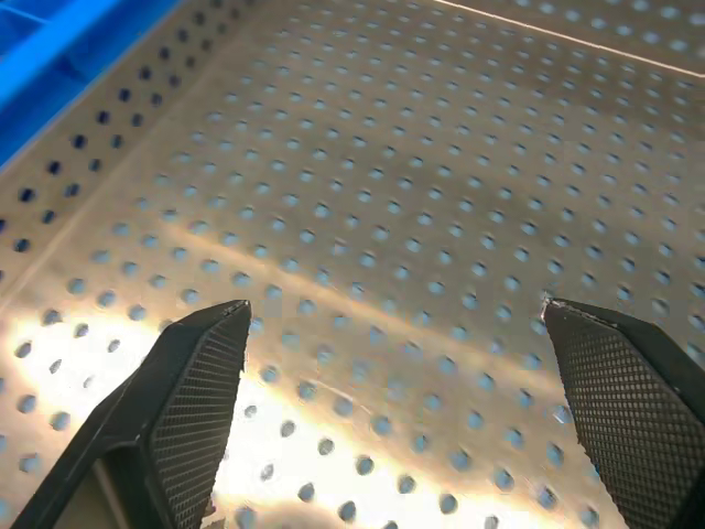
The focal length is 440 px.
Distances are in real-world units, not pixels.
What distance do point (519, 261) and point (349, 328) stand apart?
0.092 metres

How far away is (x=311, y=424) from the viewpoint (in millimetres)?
175

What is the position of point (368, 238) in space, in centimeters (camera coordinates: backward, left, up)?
(-21.7, -1.1, 1.2)

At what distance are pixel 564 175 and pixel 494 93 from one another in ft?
0.232

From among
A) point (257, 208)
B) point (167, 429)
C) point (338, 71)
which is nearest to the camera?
point (167, 429)

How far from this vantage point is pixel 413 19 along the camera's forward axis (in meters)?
0.297

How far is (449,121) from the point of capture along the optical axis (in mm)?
258

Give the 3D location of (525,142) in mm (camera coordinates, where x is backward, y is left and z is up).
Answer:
(-254, -105, 70)

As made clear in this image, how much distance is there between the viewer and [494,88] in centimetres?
27.4

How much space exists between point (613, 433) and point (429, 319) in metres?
0.123

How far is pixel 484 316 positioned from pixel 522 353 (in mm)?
23

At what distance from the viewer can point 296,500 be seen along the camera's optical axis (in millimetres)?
162

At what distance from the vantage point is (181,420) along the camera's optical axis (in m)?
0.065

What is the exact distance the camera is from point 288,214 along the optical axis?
22.1cm

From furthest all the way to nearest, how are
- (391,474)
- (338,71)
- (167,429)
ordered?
(338,71), (391,474), (167,429)

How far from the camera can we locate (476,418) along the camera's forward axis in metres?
0.180

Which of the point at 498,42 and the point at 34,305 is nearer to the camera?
the point at 34,305

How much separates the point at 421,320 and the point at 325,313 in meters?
0.043

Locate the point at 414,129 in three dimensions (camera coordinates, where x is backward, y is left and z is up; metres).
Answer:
(-0.253, -0.039, 0.077)

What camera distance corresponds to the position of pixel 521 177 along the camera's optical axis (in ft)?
0.792

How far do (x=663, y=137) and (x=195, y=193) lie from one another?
0.275m

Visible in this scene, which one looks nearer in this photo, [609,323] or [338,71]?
[609,323]

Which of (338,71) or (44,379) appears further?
(338,71)
